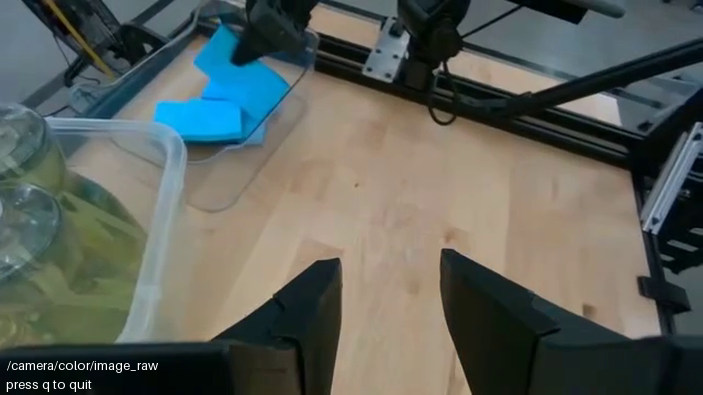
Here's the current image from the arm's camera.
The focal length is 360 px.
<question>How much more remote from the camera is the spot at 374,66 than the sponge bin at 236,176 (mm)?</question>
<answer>127 millimeters.</answer>
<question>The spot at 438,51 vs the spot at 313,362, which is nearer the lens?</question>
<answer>The spot at 313,362.</answer>
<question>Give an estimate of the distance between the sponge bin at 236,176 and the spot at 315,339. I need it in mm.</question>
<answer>404 millimeters.</answer>
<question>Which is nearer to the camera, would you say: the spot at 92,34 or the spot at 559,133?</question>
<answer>The spot at 559,133.</answer>
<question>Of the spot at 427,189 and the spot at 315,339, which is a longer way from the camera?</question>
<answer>The spot at 427,189.</answer>
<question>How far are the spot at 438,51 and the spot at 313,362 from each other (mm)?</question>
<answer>506 millimeters.</answer>
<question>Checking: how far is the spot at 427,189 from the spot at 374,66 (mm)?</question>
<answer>232 millimeters.</answer>
